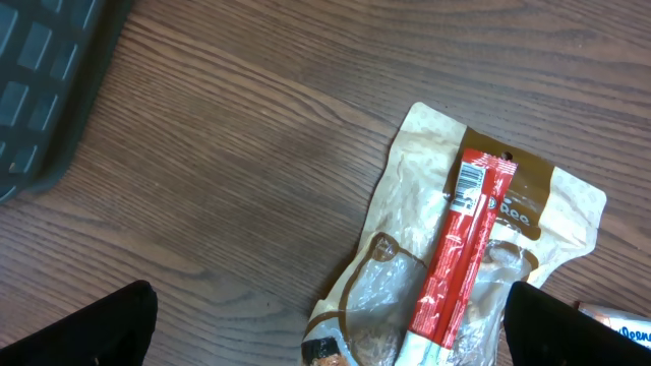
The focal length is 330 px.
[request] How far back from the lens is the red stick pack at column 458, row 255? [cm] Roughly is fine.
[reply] The depth is 21 centimeters.
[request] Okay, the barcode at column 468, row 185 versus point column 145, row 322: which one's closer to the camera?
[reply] Point column 145, row 322 is closest.
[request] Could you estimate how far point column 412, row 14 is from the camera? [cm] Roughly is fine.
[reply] Roughly 25 centimeters.
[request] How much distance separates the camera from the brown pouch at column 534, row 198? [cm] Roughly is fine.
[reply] The depth is 23 centimeters.
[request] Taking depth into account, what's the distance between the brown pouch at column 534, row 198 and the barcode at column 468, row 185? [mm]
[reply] Straight line: 56 millimeters.
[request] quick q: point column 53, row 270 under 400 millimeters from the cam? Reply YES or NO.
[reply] YES
